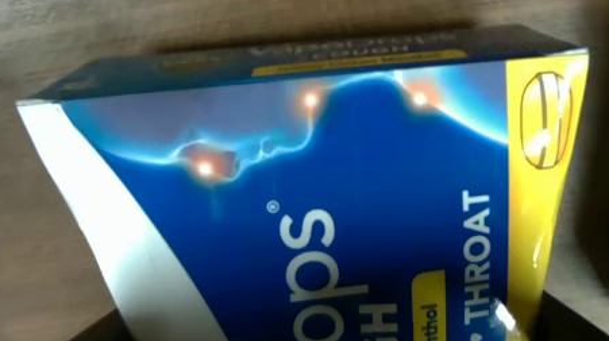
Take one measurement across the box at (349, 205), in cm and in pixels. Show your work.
Real size ≈ 7.2 cm
Edges: (76, 216), (559, 198)
Size in the image = √((559 − 76)² + (216 − 198)²) = 483 px
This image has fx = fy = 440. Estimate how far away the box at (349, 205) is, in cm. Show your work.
Distance from the camera = focal length × real size ÷ size in the image = 440 × 7.2 ÷ 483 = 6.6 cm
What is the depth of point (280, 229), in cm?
6.3
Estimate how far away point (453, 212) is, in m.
0.065
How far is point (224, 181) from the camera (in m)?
0.061
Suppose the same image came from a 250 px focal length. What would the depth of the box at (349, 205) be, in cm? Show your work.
Distance from the camera = focal length × real size ÷ size in the image = 250 × 7.2 ÷ 483 = 3.7 cm
